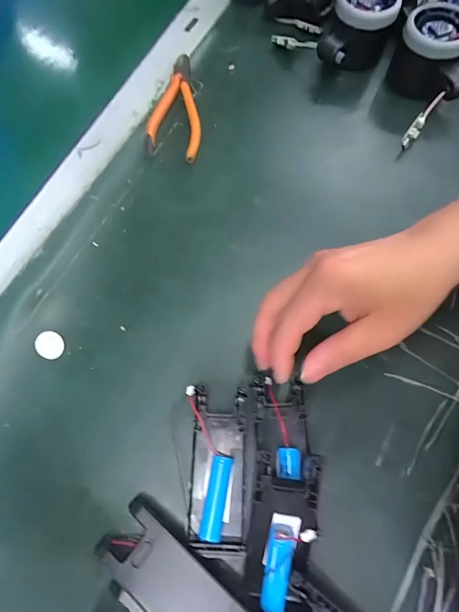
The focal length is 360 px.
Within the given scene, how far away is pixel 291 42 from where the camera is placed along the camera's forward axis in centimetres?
36.8

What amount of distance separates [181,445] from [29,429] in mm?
110

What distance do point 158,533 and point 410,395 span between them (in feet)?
0.643

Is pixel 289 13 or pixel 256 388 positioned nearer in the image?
pixel 256 388

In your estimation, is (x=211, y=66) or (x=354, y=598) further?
(x=211, y=66)

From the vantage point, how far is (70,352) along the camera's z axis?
278 mm

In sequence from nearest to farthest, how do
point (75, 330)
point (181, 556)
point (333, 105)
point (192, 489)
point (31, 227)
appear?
point (181, 556)
point (192, 489)
point (75, 330)
point (31, 227)
point (333, 105)

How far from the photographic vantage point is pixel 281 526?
0.216m

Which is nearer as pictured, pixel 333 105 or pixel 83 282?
pixel 83 282

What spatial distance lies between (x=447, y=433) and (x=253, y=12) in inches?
17.76

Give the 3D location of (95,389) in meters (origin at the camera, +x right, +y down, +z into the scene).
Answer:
(-0.102, 0.063, 0.272)

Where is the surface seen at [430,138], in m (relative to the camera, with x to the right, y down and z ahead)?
(0.191, -0.159, 0.342)

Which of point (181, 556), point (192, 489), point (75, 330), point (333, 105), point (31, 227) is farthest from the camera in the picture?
point (333, 105)

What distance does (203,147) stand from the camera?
340 mm

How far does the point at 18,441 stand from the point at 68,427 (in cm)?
3.3

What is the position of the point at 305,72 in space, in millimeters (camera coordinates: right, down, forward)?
(78, -239, 368)

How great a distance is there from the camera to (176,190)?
0.328 meters

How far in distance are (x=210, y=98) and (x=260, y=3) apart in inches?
5.14

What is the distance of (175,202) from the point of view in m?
0.325

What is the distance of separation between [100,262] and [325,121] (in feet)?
0.823

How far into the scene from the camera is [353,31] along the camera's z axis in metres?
0.345

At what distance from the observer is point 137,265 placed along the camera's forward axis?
0.300 meters

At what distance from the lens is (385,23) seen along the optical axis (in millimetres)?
335
